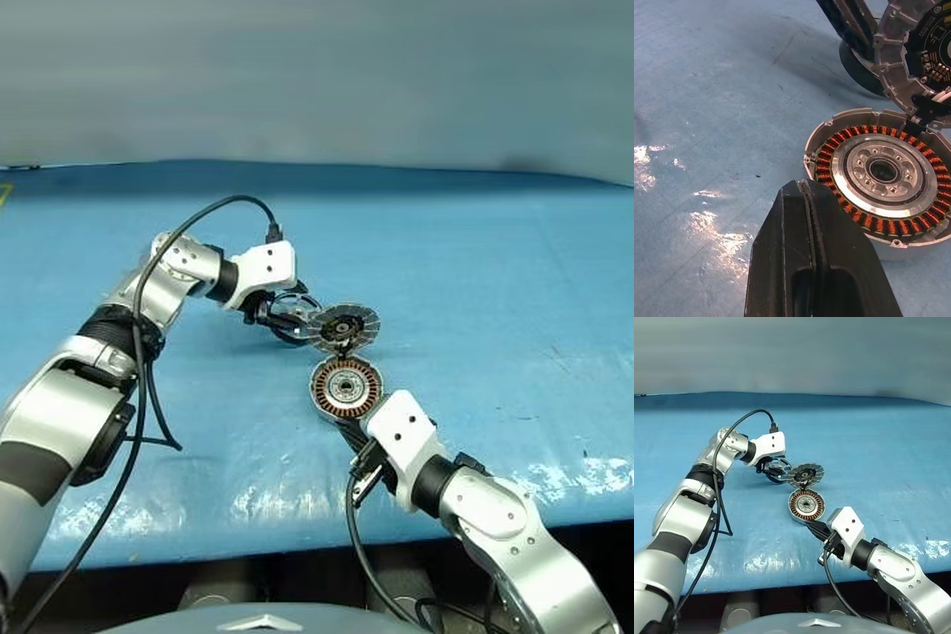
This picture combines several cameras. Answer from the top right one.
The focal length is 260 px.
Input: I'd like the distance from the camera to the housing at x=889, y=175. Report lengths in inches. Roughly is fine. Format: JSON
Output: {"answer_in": 6}
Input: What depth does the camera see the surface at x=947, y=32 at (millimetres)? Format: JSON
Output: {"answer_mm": 145}
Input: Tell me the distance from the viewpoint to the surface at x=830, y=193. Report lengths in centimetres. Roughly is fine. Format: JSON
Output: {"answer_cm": 8}
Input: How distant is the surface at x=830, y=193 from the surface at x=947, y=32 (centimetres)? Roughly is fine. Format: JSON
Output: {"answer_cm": 12}
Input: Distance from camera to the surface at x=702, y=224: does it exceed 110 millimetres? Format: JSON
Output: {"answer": true}
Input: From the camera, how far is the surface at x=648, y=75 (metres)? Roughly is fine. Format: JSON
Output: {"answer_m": 0.24}
